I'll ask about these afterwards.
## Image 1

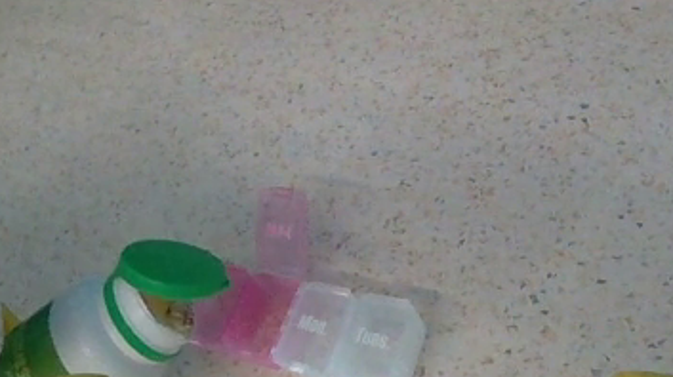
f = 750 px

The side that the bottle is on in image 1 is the left.
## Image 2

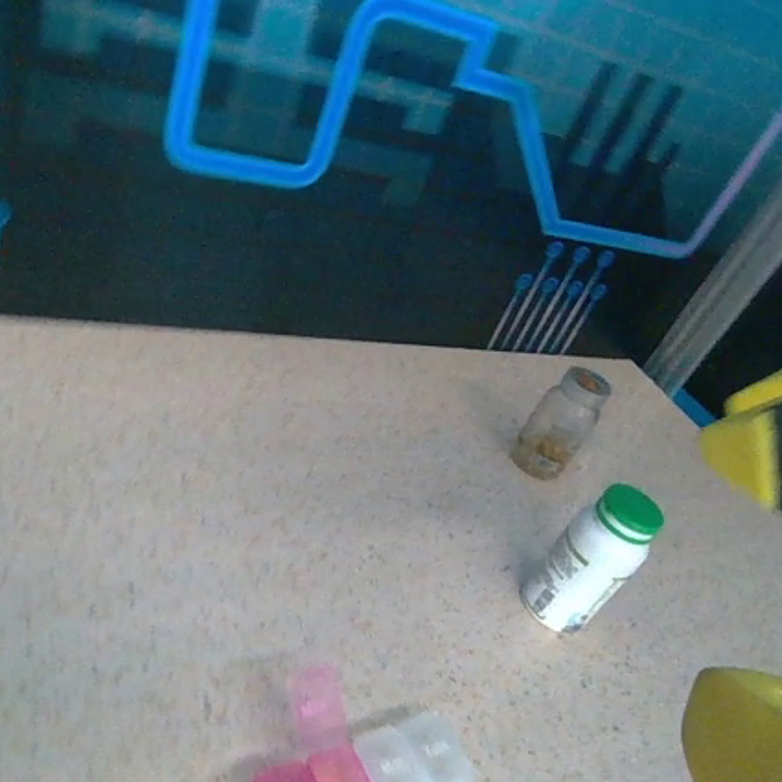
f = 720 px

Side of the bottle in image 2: right.
